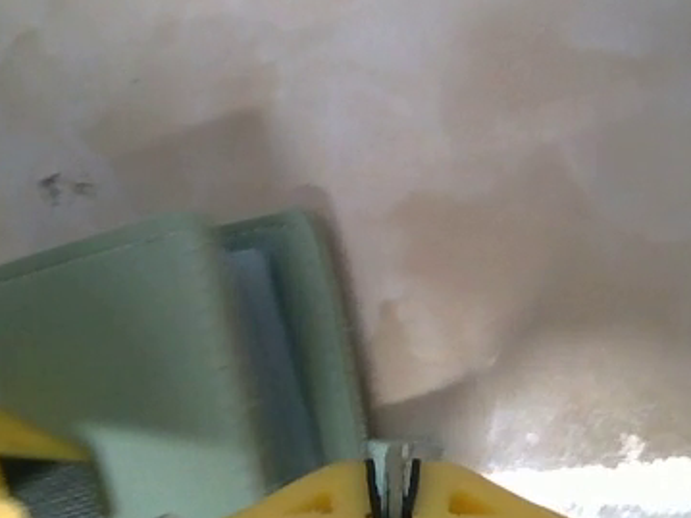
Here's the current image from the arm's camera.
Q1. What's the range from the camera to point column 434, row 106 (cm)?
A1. The depth is 11.7 cm.

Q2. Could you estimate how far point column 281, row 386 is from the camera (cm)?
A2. Close to 13.1 cm.

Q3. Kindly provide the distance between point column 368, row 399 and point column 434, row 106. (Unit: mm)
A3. I'd say 52 mm.

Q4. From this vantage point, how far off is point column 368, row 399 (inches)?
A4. I'd say 5.3 in.

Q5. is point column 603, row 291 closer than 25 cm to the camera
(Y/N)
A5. Y

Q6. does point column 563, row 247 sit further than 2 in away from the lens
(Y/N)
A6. Y

